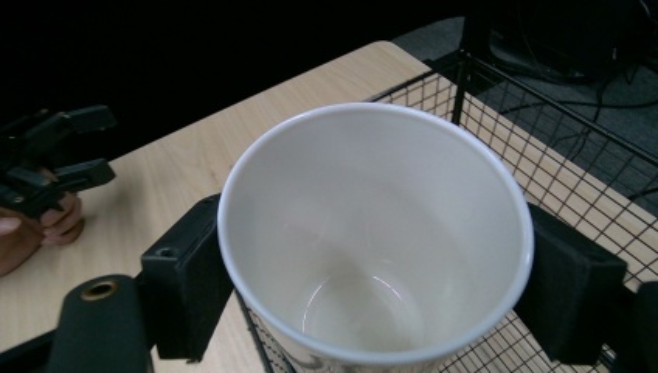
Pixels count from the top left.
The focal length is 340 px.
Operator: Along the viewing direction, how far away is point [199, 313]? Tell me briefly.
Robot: That's 6.9 cm.
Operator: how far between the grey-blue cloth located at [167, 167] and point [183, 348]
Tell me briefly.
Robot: No grey-blue cloth in view, so I can't say.
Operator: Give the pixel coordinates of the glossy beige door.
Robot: I don't see the glossy beige door anywhere in the frame.
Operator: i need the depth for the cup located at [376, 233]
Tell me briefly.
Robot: It's roughly 12.6 cm from the lens.
